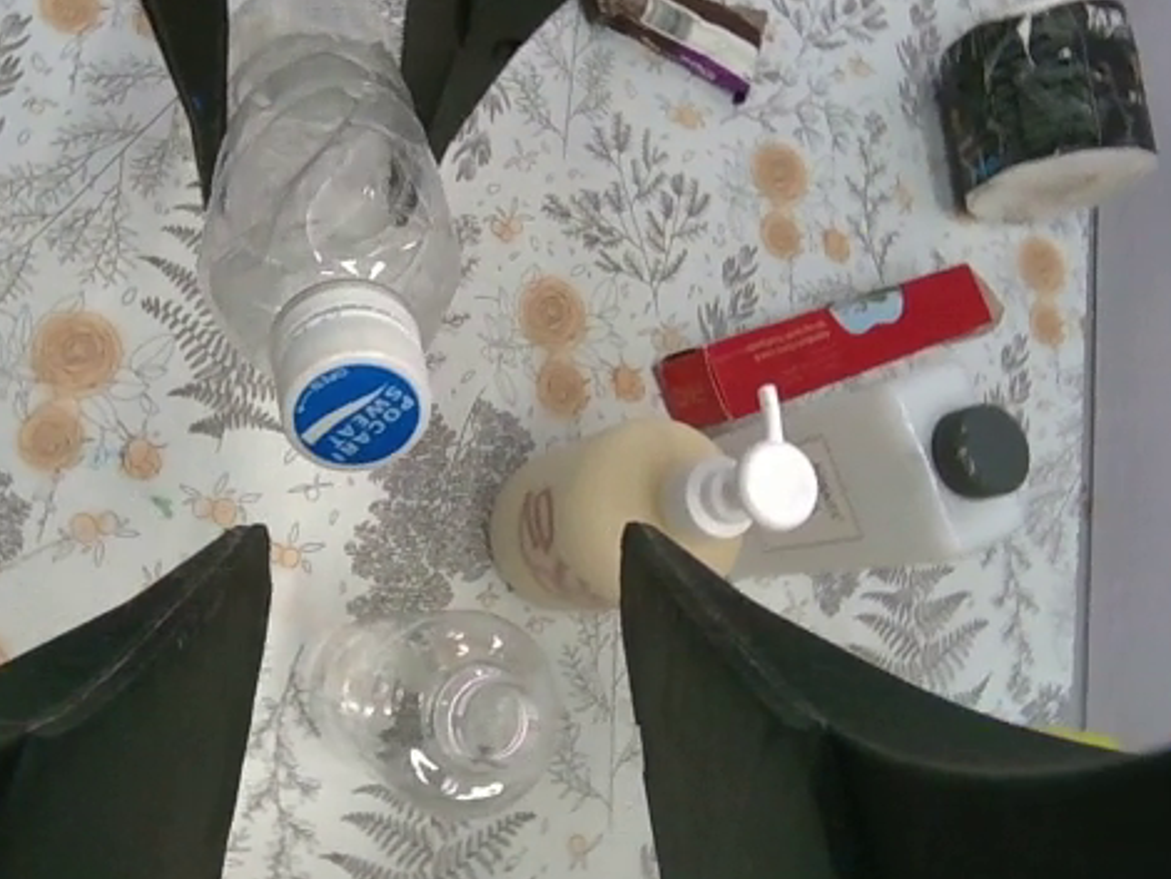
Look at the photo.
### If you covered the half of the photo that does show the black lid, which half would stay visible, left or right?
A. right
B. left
B

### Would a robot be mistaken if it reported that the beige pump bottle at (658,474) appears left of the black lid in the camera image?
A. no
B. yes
A

